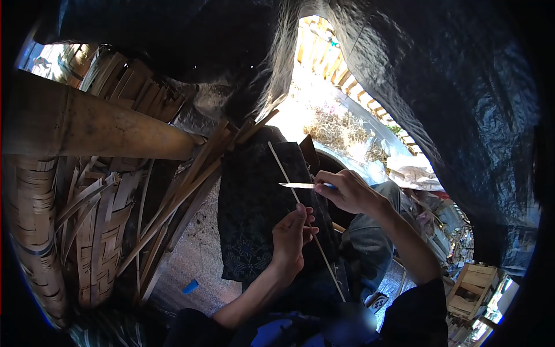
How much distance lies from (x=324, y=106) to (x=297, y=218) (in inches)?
36.15

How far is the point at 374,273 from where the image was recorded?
331 millimetres

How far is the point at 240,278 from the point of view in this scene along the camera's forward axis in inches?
13.29

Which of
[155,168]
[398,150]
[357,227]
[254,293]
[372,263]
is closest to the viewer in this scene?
[254,293]

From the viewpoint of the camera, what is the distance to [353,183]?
0.308m

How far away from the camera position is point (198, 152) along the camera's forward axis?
1.476 ft

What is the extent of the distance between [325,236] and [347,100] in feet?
3.136

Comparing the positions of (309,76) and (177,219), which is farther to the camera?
(309,76)

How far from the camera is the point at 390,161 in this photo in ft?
3.240

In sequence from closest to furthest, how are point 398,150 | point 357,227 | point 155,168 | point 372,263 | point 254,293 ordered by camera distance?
point 254,293, point 372,263, point 357,227, point 155,168, point 398,150

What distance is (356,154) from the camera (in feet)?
3.456

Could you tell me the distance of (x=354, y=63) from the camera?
1.720ft

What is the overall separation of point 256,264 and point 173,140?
0.312 m

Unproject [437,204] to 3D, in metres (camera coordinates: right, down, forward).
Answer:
(1.406, 0.327, 1.007)

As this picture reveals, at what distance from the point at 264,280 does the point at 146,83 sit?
43.9 cm

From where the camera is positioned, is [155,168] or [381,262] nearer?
[381,262]

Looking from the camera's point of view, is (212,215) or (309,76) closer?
(212,215)

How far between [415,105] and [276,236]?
568 millimetres

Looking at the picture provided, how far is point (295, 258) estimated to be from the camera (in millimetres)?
267

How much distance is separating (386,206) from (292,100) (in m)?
0.943

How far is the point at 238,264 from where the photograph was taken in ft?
1.110

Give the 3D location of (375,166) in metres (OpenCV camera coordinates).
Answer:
(0.691, -0.001, 1.075)

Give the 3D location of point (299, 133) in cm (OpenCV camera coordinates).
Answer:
(15.2, -19.6, 105.2)
